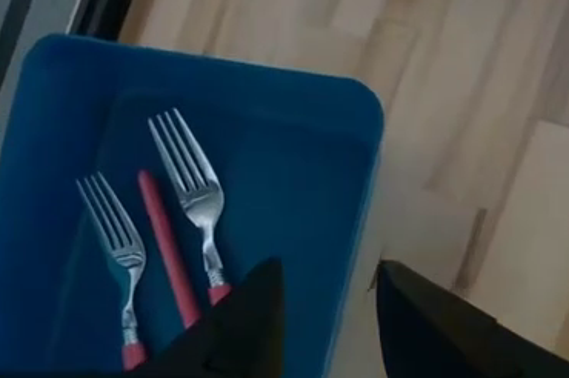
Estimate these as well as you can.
Operator: Is the blue tray near (325, 120) beyond where the jaws end up after a 0.074 m advance along their pointing direction?
[a] No
[b] Yes
Robot: [b] Yes
